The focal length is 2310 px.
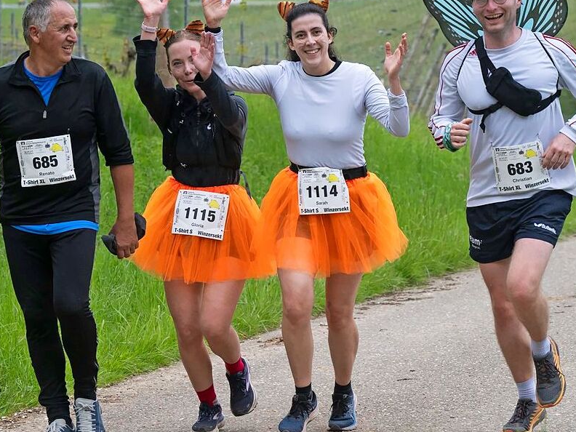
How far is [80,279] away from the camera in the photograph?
10219 millimetres

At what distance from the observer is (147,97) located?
1089 centimetres

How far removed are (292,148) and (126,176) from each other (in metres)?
0.84

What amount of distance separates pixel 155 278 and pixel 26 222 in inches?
237

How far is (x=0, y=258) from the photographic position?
16.9 meters

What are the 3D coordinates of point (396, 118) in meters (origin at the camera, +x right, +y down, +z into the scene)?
(0.49, -0.44, 10.47)

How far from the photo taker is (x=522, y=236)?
34.0 ft

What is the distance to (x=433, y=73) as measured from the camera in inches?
1734

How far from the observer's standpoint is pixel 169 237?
10996 mm

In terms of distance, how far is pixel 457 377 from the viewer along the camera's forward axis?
513 inches

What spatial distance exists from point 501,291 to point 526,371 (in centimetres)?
42

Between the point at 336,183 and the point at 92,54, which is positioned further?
the point at 92,54

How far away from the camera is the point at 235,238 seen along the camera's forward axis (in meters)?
11.0

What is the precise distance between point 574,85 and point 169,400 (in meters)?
3.09

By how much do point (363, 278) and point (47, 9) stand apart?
8816 mm

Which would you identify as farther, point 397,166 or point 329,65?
point 397,166

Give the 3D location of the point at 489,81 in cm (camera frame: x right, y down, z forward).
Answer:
(91, -61, 1051)

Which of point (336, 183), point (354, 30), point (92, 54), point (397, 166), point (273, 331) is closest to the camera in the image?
point (336, 183)

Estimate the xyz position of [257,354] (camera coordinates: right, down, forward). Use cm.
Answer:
(-19, 87, 1445)

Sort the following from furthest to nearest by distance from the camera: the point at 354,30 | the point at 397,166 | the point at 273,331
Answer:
the point at 354,30, the point at 397,166, the point at 273,331

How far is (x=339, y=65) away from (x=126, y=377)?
3.08 m

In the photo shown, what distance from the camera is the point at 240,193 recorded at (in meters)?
11.1

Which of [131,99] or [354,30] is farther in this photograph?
[354,30]
